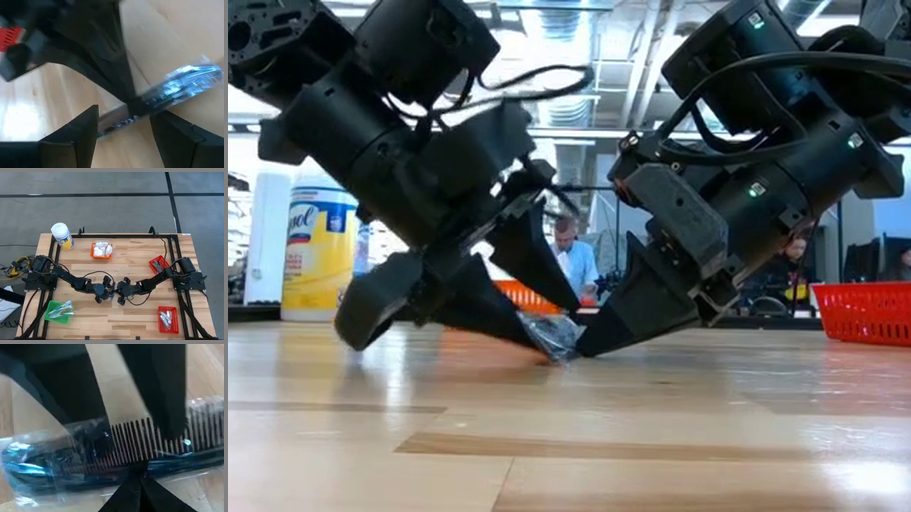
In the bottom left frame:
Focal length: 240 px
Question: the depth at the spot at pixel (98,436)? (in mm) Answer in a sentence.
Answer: The depth of the spot at pixel (98,436) is 101 mm.

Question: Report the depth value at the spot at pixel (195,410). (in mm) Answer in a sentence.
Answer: The depth at the spot at pixel (195,410) is 98 mm.

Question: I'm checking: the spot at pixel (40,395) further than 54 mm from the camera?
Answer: yep

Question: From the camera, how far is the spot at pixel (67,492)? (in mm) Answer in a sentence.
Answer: The camera sees the spot at pixel (67,492) at a depth of 108 mm.

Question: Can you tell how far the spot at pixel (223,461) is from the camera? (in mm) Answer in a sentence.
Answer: In camera coordinates, the spot at pixel (223,461) has a depth of 101 mm.

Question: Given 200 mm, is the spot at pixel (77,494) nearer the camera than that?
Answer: yep

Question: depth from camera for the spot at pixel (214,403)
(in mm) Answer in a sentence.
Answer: The spot at pixel (214,403) sits 99 mm from the camera.

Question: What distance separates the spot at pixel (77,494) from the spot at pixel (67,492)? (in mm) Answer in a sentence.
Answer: The estimated distance from the spot at pixel (67,492) to the spot at pixel (77,494) is 5 mm.

